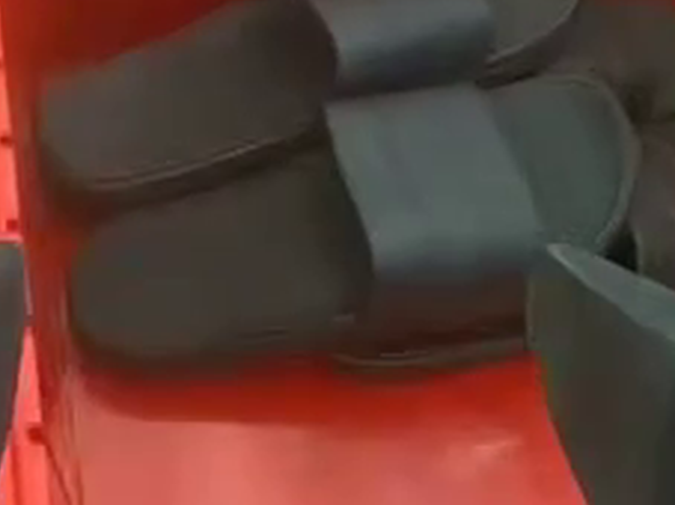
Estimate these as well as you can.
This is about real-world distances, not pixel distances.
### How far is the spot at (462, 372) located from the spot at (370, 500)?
About 7.7 cm.

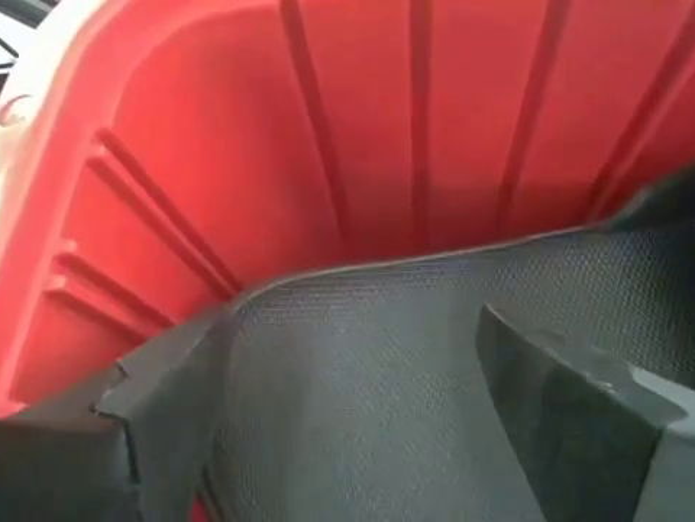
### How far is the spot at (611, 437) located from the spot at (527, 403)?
About 2.0 cm.

